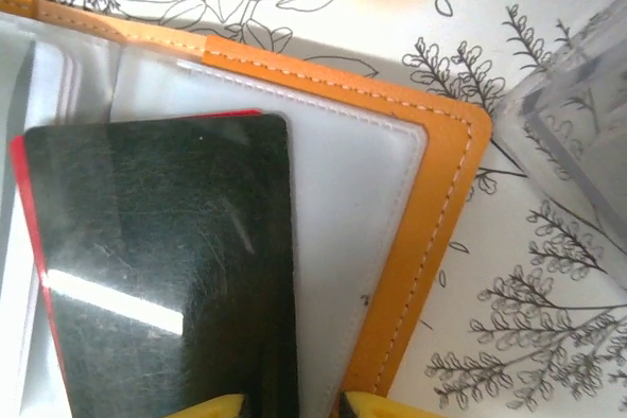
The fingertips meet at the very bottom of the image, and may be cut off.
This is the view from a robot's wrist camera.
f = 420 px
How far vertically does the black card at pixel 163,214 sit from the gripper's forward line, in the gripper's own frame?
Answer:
Moving 4cm up aligns it.
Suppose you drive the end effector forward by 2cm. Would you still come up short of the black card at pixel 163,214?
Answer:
no
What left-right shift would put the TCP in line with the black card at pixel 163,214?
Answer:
My estimate is 3cm left.
